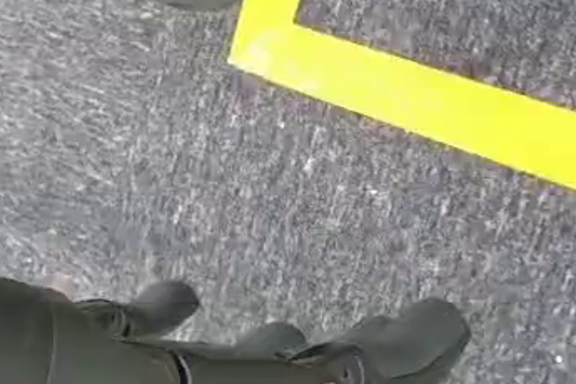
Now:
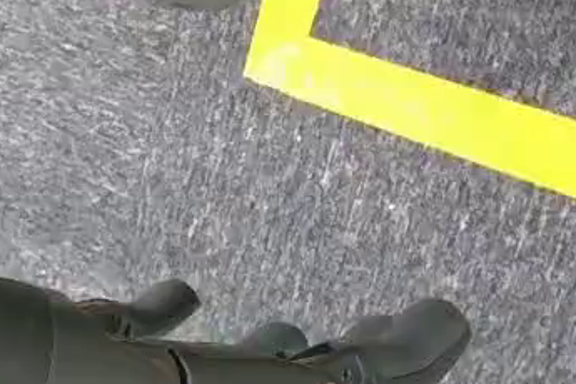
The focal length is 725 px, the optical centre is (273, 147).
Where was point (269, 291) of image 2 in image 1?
[253, 277]
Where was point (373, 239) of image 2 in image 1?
[355, 224]
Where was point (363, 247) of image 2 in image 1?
[346, 233]
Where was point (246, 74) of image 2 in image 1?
[230, 60]
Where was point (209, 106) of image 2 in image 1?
[194, 93]
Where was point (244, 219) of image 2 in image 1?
[228, 206]
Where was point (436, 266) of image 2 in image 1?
[417, 250]
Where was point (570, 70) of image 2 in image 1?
[548, 56]
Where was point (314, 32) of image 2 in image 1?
[298, 19]
